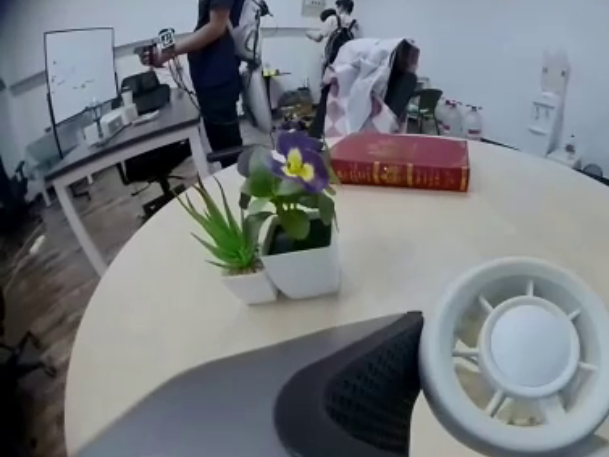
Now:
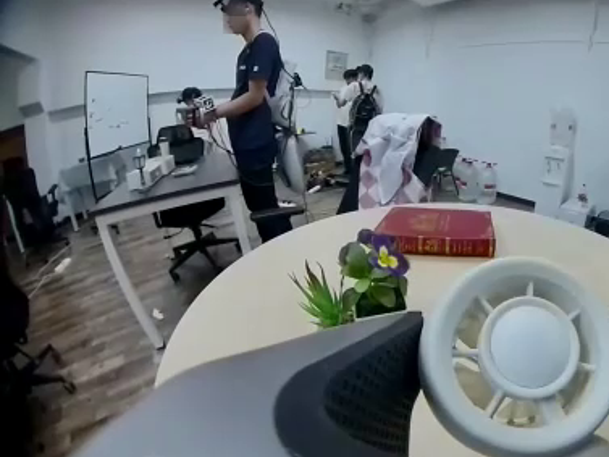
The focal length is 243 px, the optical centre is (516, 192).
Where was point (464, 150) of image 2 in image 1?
[448, 92]
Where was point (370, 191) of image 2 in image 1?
[337, 124]
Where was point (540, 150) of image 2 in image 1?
[529, 96]
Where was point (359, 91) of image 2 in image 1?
[336, 25]
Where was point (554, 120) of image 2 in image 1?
[547, 64]
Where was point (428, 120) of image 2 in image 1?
[404, 43]
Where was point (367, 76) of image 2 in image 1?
[346, 10]
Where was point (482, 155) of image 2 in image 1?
[467, 98]
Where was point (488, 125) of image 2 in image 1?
[475, 66]
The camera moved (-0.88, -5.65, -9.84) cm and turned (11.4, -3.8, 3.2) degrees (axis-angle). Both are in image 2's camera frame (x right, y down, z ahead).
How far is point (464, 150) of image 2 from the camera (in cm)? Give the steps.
In image 1: (448, 92)
Lens distortion: small
With the camera's turn undone = (448, 92) rotated by (-11.4, 3.8, -3.2) degrees = (465, 149)
Disparity in x = 465 - 464 = 1 px, too small to triangulate
Depth ~ 346.1 cm
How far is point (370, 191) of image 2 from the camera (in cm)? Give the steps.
In image 1: (337, 124)
Lens distortion: too large to triangulate
Depth ~ 102.4 cm
